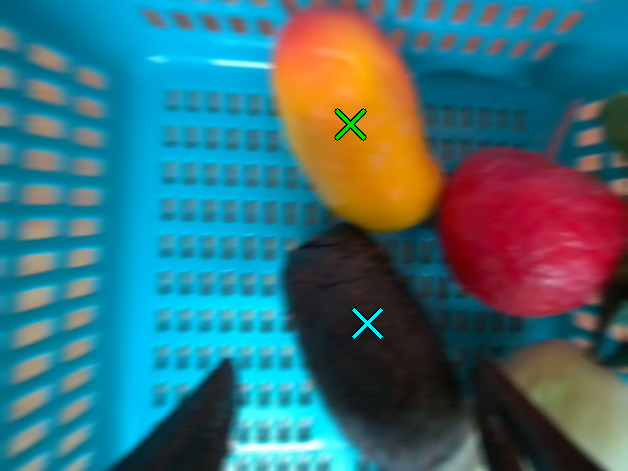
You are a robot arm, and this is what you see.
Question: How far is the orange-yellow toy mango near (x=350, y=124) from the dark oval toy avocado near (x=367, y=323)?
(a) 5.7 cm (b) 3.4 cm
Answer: (a)

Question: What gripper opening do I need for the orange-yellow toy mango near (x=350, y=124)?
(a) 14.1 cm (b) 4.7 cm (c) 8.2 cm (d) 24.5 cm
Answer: (b)

